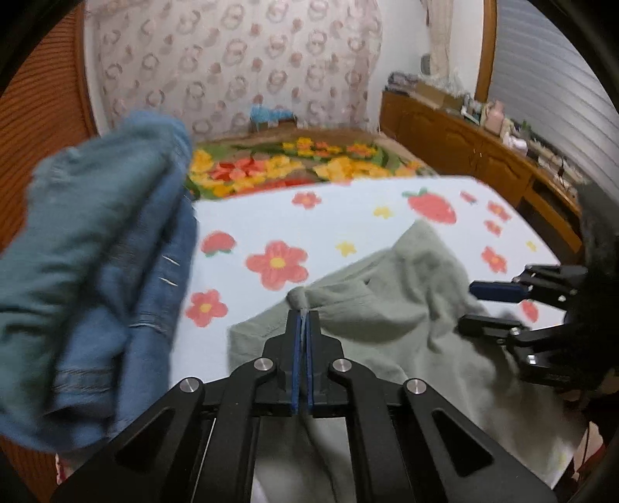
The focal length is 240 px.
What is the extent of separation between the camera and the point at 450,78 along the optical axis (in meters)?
1.21

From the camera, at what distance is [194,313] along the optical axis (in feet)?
0.55

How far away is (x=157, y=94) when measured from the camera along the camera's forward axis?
46.84 inches

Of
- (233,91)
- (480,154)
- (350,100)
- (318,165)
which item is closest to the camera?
(318,165)

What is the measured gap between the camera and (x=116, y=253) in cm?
10.2

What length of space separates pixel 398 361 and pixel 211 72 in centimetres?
192.3

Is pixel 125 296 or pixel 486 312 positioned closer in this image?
pixel 125 296

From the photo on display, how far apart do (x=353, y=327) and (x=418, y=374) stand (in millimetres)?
55

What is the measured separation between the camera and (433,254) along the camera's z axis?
17.6cm

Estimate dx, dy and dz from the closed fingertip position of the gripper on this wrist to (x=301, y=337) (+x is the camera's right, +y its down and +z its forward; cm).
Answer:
(-0.1, 0.1, -2.4)

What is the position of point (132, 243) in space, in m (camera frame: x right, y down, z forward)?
(-0.101, -0.009, 0.114)

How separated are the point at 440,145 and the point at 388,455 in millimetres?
1784

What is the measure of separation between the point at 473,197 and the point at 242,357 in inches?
15.94

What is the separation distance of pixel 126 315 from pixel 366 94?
2.17 metres

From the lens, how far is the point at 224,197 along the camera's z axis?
73.4 cm

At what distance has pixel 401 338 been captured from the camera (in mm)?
148

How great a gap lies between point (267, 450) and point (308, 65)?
80.18 inches

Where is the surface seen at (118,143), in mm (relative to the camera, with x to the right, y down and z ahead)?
(-143, -90, 127)

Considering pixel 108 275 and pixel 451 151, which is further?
pixel 451 151

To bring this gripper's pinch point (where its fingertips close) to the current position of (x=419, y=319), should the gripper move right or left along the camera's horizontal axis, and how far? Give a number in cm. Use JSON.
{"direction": "right", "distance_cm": 8.2}

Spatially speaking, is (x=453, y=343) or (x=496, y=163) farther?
(x=496, y=163)

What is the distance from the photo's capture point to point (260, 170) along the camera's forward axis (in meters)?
0.89

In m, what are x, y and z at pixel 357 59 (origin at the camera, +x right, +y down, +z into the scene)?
(0.427, -1.596, 1.380)

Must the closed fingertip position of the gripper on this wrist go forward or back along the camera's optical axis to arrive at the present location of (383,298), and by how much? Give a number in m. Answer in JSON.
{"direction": "forward", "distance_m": 0.035}

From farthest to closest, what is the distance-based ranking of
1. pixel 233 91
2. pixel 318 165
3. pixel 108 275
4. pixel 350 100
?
pixel 350 100
pixel 233 91
pixel 318 165
pixel 108 275

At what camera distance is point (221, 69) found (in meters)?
1.24

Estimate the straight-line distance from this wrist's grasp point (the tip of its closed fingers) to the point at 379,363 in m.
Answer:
0.06
